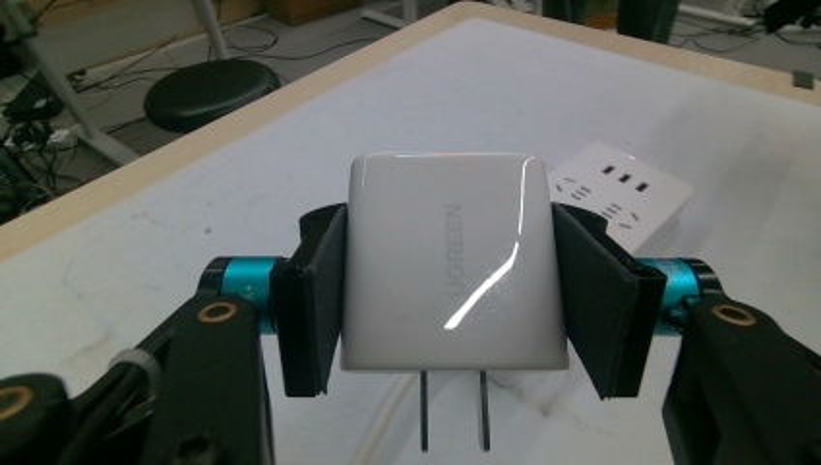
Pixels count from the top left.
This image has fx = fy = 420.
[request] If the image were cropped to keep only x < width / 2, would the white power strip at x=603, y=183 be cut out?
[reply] yes
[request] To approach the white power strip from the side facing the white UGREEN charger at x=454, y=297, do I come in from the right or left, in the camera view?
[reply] left
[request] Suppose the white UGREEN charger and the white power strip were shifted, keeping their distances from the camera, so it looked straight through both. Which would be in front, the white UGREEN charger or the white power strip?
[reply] the white UGREEN charger
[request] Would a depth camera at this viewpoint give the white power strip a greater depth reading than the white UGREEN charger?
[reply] yes
